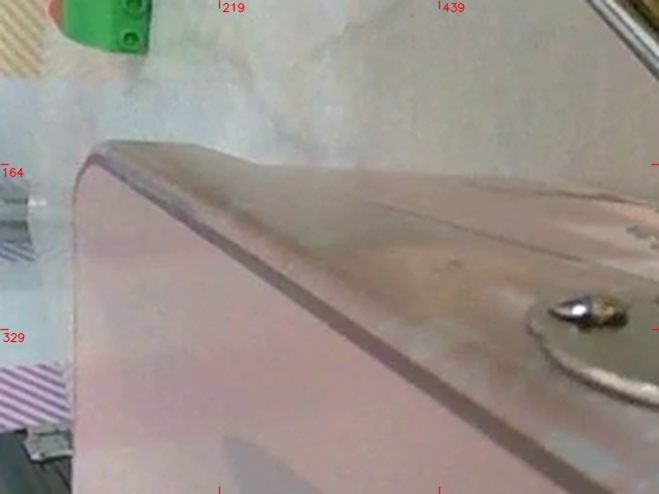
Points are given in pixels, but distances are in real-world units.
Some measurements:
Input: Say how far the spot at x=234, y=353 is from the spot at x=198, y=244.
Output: About 14 millimeters, straight-line.
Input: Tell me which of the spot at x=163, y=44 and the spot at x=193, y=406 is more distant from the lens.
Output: The spot at x=163, y=44 is deeper.
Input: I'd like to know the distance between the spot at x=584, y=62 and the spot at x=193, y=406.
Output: About 110 millimeters apart.
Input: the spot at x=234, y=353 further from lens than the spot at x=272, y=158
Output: no
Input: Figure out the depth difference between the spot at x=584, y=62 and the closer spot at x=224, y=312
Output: The spot at x=584, y=62 is farther by 85 millimeters.
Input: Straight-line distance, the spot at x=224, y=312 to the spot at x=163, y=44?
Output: I get 375 millimeters.
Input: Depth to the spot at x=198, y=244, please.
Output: The spot at x=198, y=244 sits about 103 millimeters away.
